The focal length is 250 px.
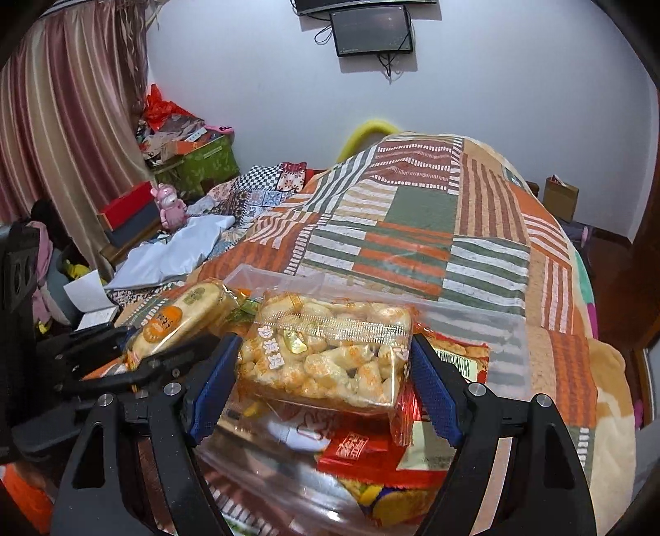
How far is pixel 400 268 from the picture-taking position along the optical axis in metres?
0.315

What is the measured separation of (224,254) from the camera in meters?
0.406

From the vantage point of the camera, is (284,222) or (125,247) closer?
(284,222)

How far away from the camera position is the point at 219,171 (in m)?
1.485

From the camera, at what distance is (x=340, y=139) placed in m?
1.369

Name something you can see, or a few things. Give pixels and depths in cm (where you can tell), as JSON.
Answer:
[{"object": "curtain", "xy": [61, 124]}, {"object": "red packet", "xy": [359, 449], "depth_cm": 9.6}]

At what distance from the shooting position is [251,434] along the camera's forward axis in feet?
0.405

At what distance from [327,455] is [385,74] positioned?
1494 millimetres

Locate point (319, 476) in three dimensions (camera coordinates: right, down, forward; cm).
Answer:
(-0.2, 14.8, 14.3)

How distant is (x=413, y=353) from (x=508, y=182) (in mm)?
557

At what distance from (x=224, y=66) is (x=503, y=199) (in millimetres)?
1759

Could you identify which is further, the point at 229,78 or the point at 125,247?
the point at 229,78

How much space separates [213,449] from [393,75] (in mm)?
1530

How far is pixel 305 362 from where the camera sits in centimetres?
9.6

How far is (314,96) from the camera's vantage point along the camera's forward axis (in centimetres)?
121.8

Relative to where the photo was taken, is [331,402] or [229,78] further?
[229,78]

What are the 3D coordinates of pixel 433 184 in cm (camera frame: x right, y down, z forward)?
(19.9, -16.0, 40.6)

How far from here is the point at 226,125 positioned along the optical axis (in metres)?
1.494
